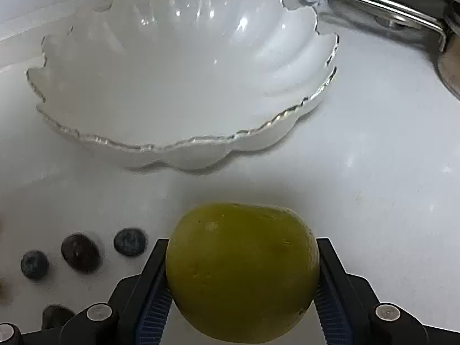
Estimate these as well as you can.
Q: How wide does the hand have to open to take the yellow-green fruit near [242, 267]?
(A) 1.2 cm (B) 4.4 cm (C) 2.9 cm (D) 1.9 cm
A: B
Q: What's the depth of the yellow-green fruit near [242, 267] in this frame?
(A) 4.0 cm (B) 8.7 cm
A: B
